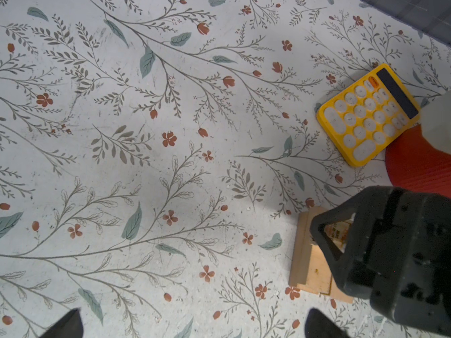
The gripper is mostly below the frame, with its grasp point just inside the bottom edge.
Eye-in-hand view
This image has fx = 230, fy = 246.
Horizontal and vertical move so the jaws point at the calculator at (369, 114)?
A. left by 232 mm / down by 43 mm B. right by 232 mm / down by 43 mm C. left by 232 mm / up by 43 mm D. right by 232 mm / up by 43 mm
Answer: D
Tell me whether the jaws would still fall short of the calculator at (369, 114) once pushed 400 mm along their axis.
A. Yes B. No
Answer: B
